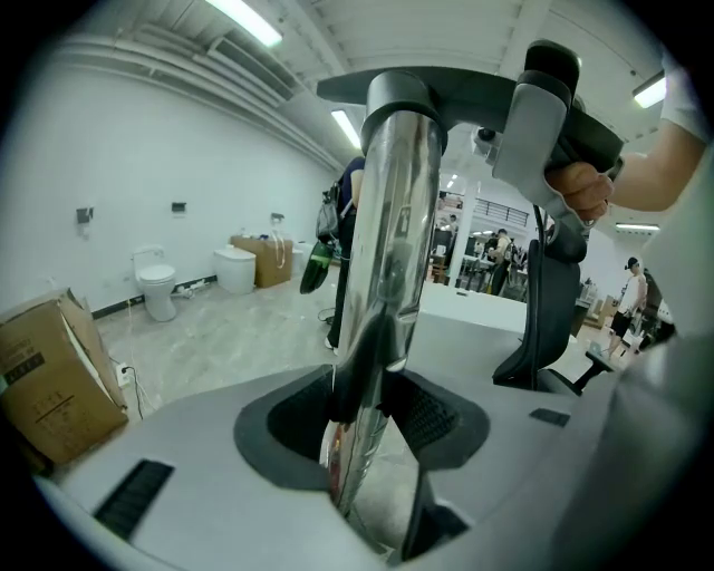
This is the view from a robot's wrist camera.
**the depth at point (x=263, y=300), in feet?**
5.8

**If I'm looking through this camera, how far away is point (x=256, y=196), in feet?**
7.5

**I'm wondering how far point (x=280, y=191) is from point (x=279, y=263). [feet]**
5.0

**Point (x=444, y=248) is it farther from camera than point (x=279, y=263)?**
Yes.

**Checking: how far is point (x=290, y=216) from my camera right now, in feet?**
10.3

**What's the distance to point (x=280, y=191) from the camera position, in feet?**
8.9

